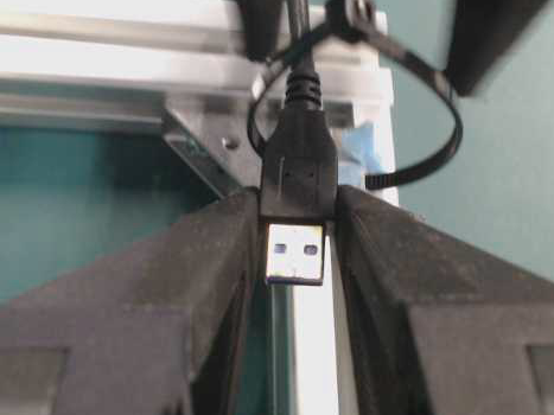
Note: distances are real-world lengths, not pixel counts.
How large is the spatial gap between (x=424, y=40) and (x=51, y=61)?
4.84 inches

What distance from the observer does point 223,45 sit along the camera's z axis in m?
0.197

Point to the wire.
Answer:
(295, 30)

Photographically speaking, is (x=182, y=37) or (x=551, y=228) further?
(x=551, y=228)

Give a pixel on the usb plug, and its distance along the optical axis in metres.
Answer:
[295,203], 0.140 metres

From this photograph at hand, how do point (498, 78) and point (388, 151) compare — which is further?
point (498, 78)

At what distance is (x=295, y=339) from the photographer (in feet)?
0.569

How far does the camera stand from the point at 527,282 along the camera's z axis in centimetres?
10.4

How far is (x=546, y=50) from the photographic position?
0.257m

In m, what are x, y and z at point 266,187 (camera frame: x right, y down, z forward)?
(-0.002, -0.004, 0.141)

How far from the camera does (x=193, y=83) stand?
0.189m

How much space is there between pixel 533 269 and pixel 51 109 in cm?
13.5

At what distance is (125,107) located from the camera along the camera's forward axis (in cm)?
19.9

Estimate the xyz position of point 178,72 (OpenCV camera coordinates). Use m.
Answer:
(-0.025, -0.034, 0.190)

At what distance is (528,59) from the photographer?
0.833 ft

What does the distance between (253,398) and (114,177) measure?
7.0 centimetres

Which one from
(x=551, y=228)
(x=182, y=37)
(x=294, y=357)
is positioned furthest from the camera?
(x=551, y=228)

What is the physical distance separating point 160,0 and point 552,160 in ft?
0.434

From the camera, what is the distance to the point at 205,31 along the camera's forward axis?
19.7 cm
